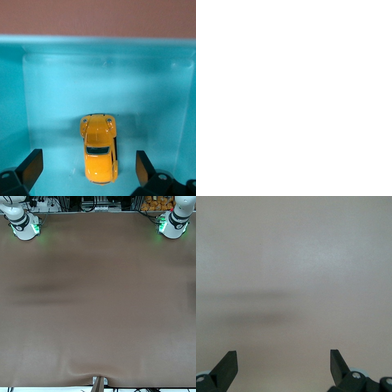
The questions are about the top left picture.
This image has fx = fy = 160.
**Quick one: lateral offset from the jaws to the yellow beetle car at [99, 149] in inches? Use signs: + is right.**
+0.4

**How far forward along the tool axis does the yellow beetle car at [99, 149] sit relative to the gripper's fingertips in inches?**
1.3

